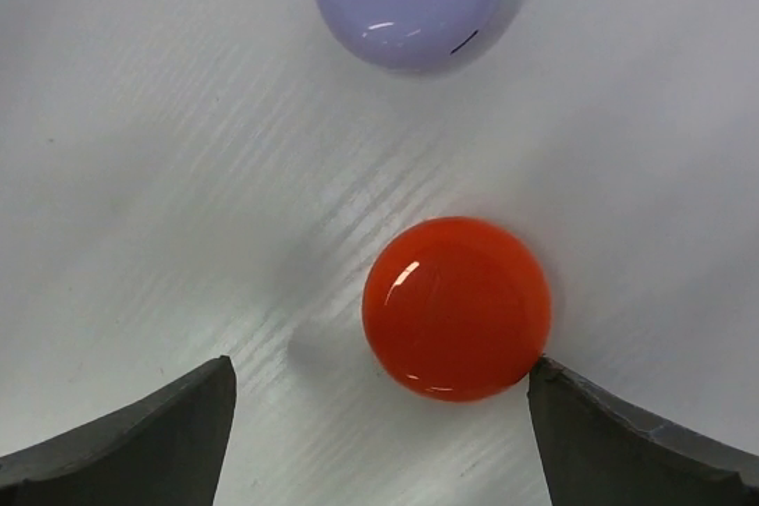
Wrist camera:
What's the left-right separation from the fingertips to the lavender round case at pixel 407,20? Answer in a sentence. I'd say 7 mm to the right.
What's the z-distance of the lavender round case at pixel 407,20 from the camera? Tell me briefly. Somewhere near 130 mm.
